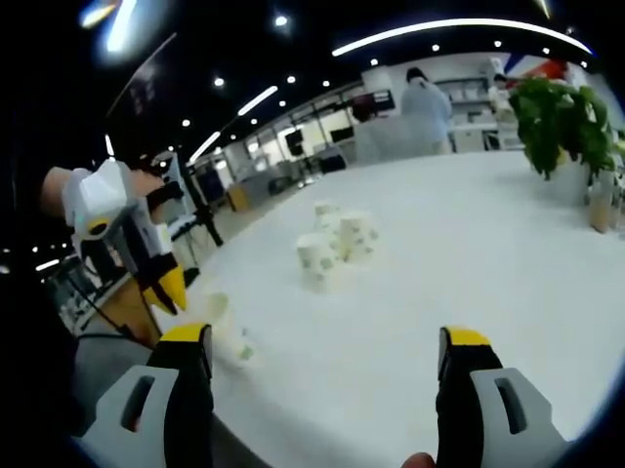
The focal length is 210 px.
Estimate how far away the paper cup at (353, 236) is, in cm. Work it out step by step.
Physical size ≈ 6.3 cm
Edge pixels: (340, 236), (378, 236)
Size in pixels = 378 - 340 = 38 px
Distance from the camera = focal length · physical size / size in pixels = 210 · 6.3 / 38 = 34.8 cm
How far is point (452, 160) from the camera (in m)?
0.743
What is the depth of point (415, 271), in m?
0.280
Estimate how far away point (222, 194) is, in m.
5.119
